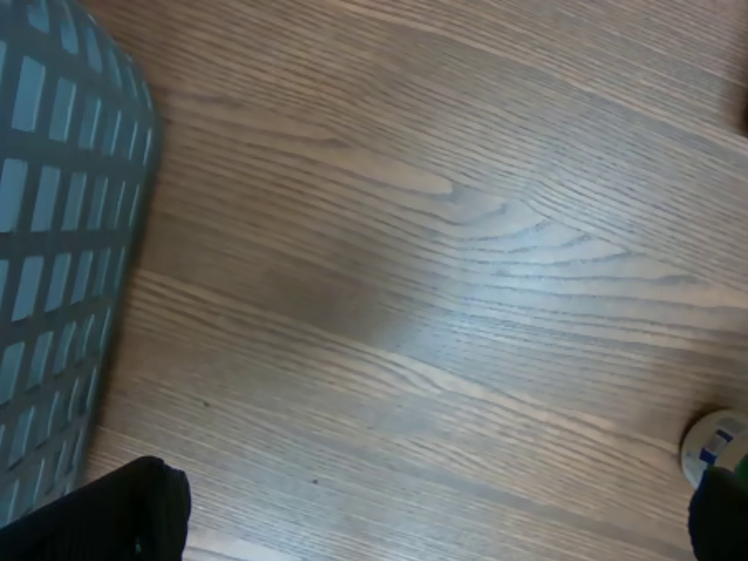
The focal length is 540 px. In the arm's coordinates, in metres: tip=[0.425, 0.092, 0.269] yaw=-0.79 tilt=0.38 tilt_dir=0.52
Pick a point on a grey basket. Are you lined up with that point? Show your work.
Grey basket: pixel (30, 126)
Where the gripper would land: (392, 313)
Offset right in the picture ≈ -0.130 m
Offset up in the picture ≈ 0.084 m
Picture right, in the arm's axes = (cos(yaw), sin(yaw)) = (cos(-0.79), sin(-0.79)) = (0.704, -0.710)
Picture up, in the arm's axes = (-sin(yaw), cos(yaw)) = (0.710, 0.704)
Move = offset right × picture right + offset up × picture up = -0.130 × (0.704, -0.710) + 0.084 × (0.710, 0.704) = (-0.032, 0.151) m
New position = tip + move = (0.425, 0.092) + (-0.032, 0.151) = (0.393, 0.243) m
Length of the move = √((-0.032)² + 0.151²) = 0.154 m
Lined up (within 0.02 m)? 0.154 ≥ 0.02, so no
